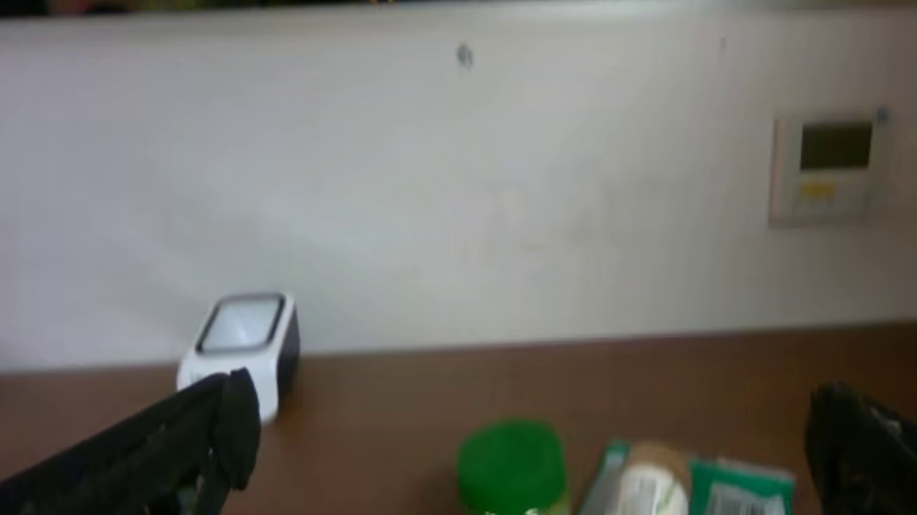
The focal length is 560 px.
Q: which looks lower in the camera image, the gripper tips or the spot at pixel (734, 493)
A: The spot at pixel (734, 493) is lower in the camera image.
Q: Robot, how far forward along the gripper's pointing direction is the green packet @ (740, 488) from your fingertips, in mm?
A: About 205 mm, forward only.
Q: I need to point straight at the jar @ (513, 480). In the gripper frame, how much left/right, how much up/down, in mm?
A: You'd move 3 mm left and 197 mm down.
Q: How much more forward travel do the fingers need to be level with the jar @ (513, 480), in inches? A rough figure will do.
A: The jar @ (513, 480): 6 in.
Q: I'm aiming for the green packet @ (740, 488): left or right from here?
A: The answer is right.
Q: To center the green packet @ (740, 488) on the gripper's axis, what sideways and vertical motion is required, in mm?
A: Shift 159 mm right and 278 mm down.
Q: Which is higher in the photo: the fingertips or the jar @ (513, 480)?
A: The fingertips are higher in the photo.
